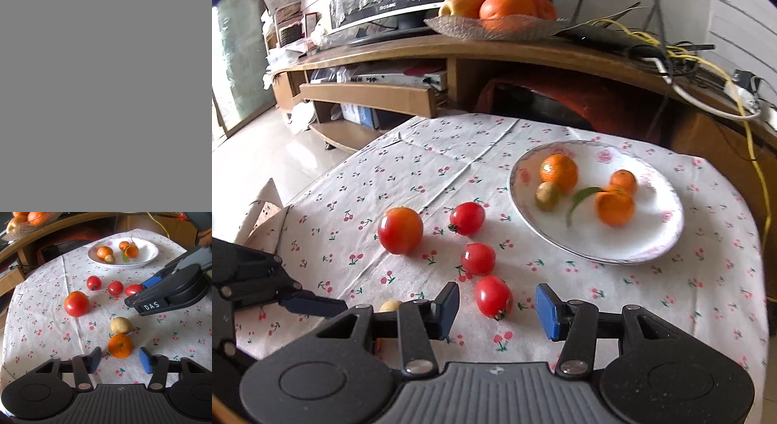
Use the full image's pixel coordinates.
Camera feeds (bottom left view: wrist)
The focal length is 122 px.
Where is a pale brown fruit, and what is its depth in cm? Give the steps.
Pixel: (121, 325)
Edge pixels: (110, 325), (132, 326)
Apparent size = sqrt((132 - 110)^2 + (326 - 325)^2) = 22 px
Physical size: about 3.1 cm
Distance = focal length * physical size / apparent size = 122 * 3.1 / 22 = 17.2 cm
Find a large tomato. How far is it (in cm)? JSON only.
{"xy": [76, 303], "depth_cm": 17.8}
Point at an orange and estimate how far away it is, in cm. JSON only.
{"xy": [120, 346], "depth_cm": 14.9}
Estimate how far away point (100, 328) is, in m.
0.190
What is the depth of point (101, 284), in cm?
24.6
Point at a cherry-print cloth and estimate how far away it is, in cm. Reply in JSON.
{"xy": [40, 316], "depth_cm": 20.6}
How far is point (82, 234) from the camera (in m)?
0.357
